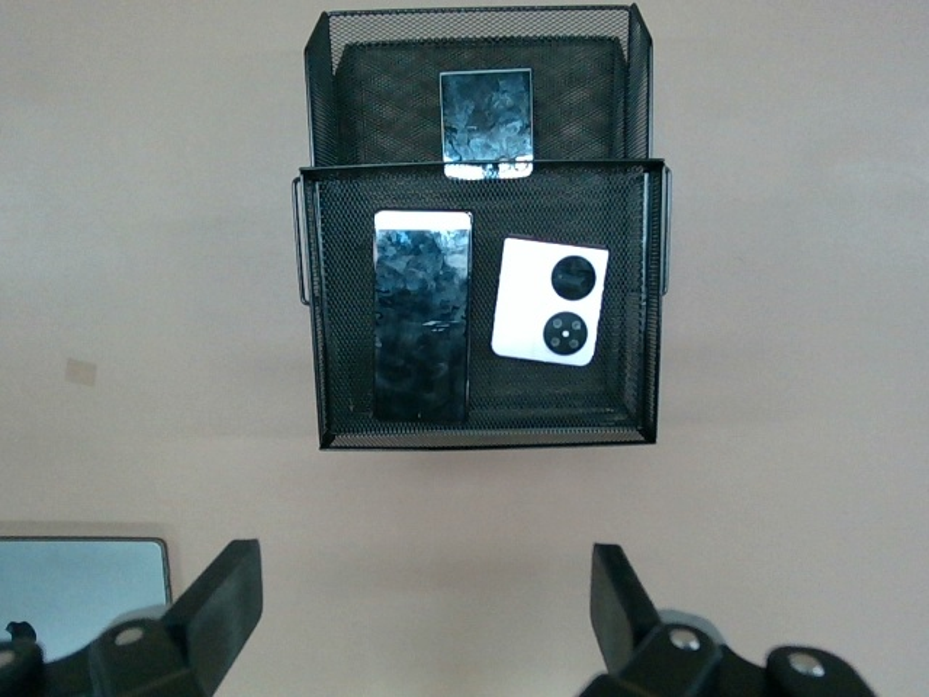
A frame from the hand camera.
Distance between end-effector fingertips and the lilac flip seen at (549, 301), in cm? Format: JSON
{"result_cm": 26.5}
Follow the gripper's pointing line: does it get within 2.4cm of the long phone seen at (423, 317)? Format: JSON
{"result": false}
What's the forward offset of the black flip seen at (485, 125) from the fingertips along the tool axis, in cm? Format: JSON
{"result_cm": 30.9}
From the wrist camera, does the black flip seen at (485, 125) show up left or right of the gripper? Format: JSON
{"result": "right"}
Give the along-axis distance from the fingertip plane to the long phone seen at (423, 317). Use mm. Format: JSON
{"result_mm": 263}
